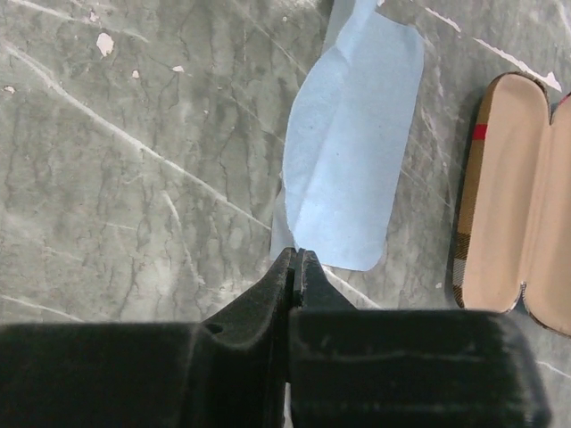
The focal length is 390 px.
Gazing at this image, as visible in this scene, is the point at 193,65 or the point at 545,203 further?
the point at 545,203

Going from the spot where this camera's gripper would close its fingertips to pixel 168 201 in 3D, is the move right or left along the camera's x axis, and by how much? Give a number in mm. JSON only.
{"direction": "left", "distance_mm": 58}

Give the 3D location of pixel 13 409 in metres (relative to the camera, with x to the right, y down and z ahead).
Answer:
(-0.021, 0.015, 0.031)

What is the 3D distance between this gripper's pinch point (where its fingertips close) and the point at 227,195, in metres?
0.056

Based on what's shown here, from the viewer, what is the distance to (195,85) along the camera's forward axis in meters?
0.175

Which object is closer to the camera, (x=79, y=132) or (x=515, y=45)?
(x=79, y=132)

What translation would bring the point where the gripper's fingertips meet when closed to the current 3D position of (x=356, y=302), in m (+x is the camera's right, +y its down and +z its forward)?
(0.036, 0.034, 0.073)

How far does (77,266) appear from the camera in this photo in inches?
6.50

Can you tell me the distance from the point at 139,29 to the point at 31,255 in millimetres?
101

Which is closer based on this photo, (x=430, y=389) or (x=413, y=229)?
(x=430, y=389)

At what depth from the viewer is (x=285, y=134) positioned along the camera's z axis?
0.638 ft

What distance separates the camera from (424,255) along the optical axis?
9.45 inches

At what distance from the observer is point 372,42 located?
208mm

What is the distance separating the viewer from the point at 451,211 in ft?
0.806

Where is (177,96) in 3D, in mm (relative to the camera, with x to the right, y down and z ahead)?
(-47, -51, 173)

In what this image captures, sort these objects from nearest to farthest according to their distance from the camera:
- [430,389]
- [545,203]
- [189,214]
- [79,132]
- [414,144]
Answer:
[430,389] → [79,132] → [189,214] → [414,144] → [545,203]

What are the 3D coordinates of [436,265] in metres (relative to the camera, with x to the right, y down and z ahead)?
(0.099, 0.033, 0.245)

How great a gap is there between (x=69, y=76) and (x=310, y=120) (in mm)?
106

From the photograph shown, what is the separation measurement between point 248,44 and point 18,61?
0.091m

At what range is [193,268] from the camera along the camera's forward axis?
0.603 feet

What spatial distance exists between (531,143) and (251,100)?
0.197 meters

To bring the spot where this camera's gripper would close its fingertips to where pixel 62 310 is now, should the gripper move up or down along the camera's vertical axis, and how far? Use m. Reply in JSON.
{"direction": "down", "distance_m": 0.022}

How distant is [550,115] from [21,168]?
0.984ft

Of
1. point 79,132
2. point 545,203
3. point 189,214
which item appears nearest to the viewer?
point 79,132

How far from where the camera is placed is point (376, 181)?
21.8 centimetres

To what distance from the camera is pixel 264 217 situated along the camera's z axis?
7.67 inches

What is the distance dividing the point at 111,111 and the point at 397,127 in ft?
0.486
